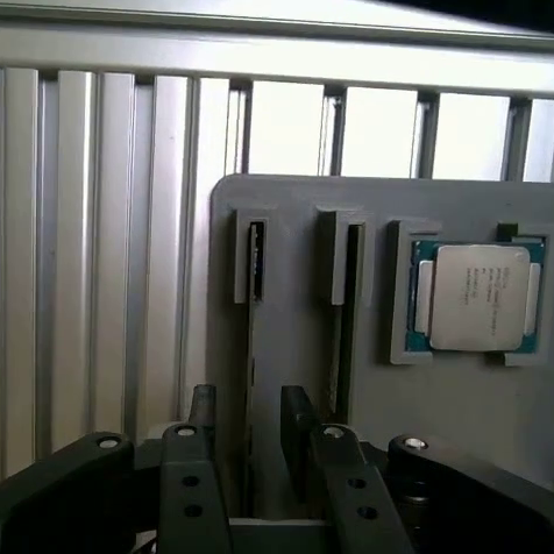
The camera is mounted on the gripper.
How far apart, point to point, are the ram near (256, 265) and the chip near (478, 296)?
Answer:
9.0 centimetres
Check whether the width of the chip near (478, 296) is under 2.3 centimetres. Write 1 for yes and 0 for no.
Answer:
0
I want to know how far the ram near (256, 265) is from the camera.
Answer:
17.2 centimetres
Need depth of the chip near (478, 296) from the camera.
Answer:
17.9 centimetres
